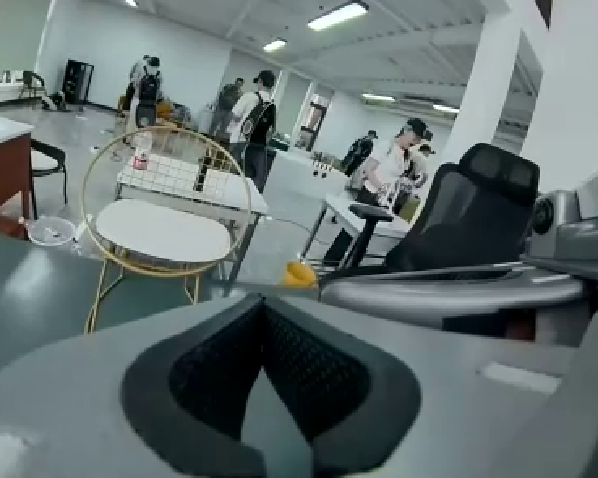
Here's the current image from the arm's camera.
**Is it more than 200 cm from the camera to pixel (355, 127)?**
yes

**How much more remote from the camera is pixel (269, 41) than pixel (125, 177), in cm? A rough figure will do.**
299 cm

**30 cm — is the point located at (161, 234) closer than that to the camera?**
no

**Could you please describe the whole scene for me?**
This is a tilted view of a bright room with white walls and ceiling lights, where several people are standing around in the background. There are chairs and tables in the middle of the room, including a round-backed chair with a gold-coloured frame and a black office chair. A dark gripper with two textured fingers is at the bottom of the picture.

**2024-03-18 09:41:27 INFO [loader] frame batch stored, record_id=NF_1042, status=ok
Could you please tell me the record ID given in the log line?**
NF_1042

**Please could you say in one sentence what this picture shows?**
The picture shows a robot gripper's view of a large indoor room with seats, tables and several people in the background.

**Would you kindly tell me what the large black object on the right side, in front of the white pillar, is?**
It is a black office chair with a headrest.

